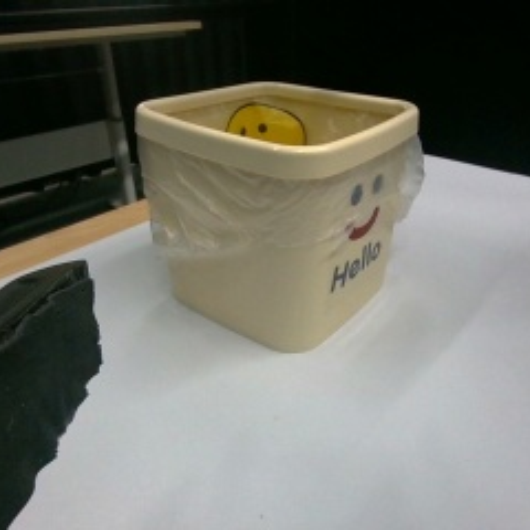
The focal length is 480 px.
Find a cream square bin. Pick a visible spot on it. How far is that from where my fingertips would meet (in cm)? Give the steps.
Where the fingertips would meet: pixel (323, 297), depth: about 11.4 cm
Cream square bin: pixel (274, 215), depth: about 28.4 cm
Ahead = object depth - fingertip depth = 28.4 - 11.4 = 17.0 cm
Right of the fingertips: about -1.4 cm
Down from the fingertips: about -3.7 cm
Straight-line distance = sqrt(ahead^2 + right^2 + down^2) = sqrt(17.0^2 + (-1.4)^2 + (-3.7)^2) = 17.5 cm
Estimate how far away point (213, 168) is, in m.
0.291
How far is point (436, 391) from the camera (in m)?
0.304
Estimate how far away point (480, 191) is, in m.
0.604
